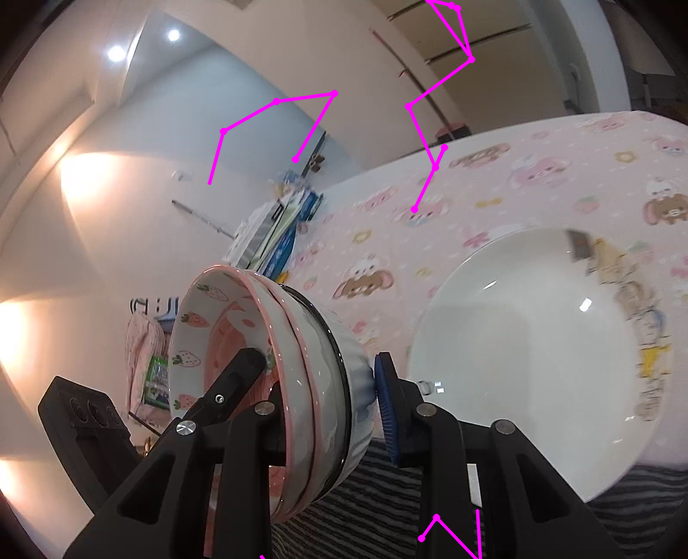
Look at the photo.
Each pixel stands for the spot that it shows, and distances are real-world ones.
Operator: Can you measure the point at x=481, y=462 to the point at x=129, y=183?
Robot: I'd say 264.0 cm.
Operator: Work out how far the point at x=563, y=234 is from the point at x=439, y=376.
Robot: About 15.1 cm apart.
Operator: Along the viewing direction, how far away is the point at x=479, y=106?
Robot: Depth: 82.8 cm.
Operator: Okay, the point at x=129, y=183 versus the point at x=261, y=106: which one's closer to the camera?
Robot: The point at x=129, y=183, I think.
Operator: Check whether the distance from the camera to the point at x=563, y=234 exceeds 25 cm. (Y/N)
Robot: N
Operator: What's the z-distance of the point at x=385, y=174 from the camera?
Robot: 45.3 cm, roughly.
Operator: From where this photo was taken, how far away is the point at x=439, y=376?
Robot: Maybe 19.0 cm.
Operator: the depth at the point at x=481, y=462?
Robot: 6.3 cm, roughly.
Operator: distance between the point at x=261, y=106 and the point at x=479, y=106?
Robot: Approximately 293.4 cm.
